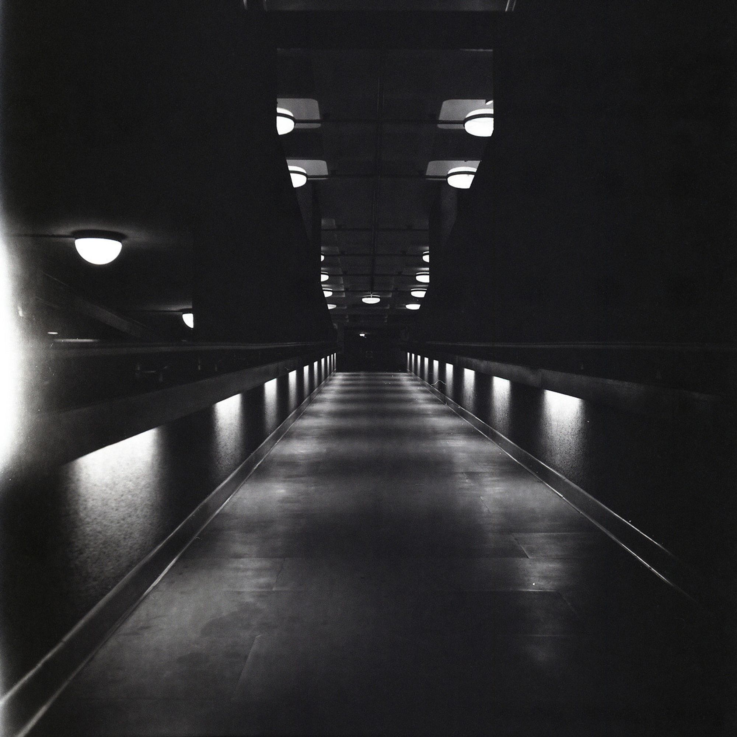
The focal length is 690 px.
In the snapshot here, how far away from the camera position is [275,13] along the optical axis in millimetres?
8266

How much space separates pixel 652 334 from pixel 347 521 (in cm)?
243

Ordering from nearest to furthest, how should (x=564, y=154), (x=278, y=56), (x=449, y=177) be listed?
(x=564, y=154) → (x=278, y=56) → (x=449, y=177)

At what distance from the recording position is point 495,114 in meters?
8.80

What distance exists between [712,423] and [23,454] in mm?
2607

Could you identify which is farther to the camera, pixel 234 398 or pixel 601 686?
pixel 234 398

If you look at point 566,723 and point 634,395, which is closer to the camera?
point 566,723

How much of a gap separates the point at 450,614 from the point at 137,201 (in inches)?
325

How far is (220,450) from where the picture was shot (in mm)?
5633

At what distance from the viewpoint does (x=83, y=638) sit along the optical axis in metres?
2.41

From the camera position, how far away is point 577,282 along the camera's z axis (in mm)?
6441

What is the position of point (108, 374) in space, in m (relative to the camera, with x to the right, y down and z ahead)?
(-1.10, 0.03, 2.92)

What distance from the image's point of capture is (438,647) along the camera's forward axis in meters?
2.43

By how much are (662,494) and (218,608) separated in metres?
2.22

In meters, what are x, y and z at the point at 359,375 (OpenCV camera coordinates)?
(-0.37, 0.29, 29.03)

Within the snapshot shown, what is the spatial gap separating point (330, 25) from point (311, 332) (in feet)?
44.5

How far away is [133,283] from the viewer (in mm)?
15344

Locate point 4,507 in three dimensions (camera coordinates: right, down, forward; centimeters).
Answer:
(-141, 54, 266)

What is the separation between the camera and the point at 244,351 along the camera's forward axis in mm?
7109

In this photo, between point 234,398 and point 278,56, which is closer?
point 234,398

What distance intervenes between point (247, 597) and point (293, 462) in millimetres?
3735

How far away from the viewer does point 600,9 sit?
201 inches

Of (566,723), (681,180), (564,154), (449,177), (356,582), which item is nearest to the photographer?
(566,723)
